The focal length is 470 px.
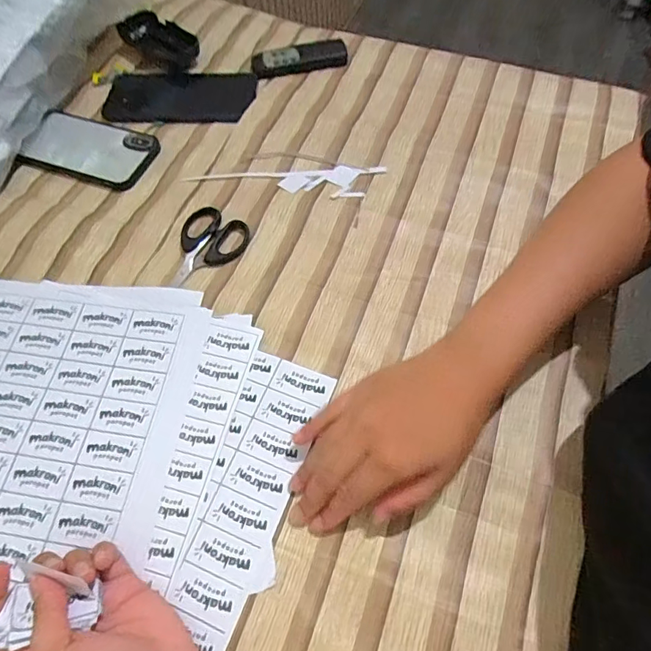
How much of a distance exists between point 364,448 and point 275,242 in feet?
0.731

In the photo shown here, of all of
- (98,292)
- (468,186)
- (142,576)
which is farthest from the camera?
(468,186)

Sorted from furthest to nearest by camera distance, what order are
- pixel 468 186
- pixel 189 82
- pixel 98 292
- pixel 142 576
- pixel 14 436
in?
pixel 189 82 > pixel 468 186 > pixel 98 292 > pixel 14 436 > pixel 142 576

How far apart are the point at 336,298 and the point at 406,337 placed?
69mm

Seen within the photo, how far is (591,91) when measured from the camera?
1.726 feet

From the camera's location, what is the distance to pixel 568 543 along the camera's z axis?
31.5 cm

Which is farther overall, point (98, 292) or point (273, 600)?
point (98, 292)

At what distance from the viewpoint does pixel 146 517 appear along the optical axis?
1.086ft

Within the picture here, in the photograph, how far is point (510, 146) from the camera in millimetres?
498

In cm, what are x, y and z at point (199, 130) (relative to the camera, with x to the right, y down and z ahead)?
(-13.7, -21.1, 51.3)

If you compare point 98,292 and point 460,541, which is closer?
point 460,541

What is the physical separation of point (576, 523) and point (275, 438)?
8.43 inches

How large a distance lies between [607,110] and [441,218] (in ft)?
0.785

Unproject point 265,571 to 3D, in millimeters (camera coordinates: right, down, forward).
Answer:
(-39, 162, 313)

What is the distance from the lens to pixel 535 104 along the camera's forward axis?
1.746 feet

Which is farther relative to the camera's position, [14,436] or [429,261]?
[429,261]

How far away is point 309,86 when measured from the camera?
21.41 inches

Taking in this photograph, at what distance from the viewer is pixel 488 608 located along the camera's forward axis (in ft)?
0.978

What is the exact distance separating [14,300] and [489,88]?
0.531 meters

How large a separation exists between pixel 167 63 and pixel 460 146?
0.358 m

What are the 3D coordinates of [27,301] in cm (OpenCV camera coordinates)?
(-26.0, -2.1, 41.4)

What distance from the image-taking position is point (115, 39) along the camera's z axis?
581 mm

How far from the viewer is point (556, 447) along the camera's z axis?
345 millimetres
